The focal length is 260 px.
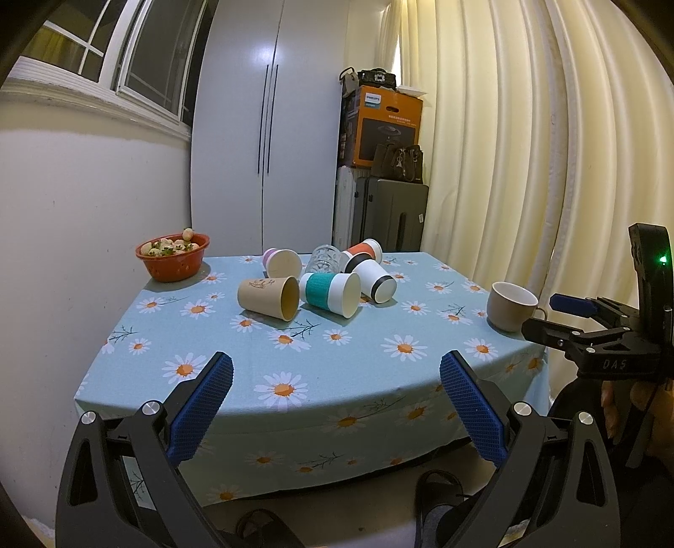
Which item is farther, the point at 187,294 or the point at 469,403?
the point at 187,294

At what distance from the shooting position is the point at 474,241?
1.171 m

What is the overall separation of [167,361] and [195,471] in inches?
6.42

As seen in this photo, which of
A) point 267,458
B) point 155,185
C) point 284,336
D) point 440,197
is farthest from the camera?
point 440,197

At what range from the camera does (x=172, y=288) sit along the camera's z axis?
46.8 centimetres

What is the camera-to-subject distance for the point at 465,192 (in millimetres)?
1149

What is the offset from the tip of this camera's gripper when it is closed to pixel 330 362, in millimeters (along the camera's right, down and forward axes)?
(-10, 70, 200)

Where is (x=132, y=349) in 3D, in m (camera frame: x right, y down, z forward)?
(-0.302, 0.099, 0.286)

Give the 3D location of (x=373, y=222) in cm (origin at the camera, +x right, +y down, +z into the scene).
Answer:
(19.5, -32.9, 140.2)

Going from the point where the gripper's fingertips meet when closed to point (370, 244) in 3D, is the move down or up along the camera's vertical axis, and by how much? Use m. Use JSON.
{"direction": "up", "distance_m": 0.125}

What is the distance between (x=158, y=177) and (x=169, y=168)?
0.164 meters

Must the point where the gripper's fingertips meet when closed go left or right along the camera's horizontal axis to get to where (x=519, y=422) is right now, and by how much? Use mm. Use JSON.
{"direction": "right", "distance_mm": 57}

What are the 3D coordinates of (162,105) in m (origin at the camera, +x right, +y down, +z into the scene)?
(-0.923, -0.931, 0.894)

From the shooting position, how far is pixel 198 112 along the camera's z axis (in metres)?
1.260

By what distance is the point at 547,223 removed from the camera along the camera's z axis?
73.6 cm

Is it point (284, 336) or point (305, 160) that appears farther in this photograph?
point (305, 160)

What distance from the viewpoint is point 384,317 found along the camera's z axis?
0.444 metres

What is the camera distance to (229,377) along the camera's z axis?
0.106 meters

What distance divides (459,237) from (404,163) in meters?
0.513

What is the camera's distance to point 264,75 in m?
1.276

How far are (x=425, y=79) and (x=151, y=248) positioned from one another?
179.5cm

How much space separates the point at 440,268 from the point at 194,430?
729 millimetres

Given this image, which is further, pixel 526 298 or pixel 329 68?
pixel 329 68

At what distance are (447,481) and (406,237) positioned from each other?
1.266 metres

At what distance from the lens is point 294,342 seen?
1.193 feet

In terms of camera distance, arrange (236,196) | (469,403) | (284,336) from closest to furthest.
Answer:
(469,403) < (284,336) < (236,196)

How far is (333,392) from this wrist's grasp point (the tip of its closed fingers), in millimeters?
175
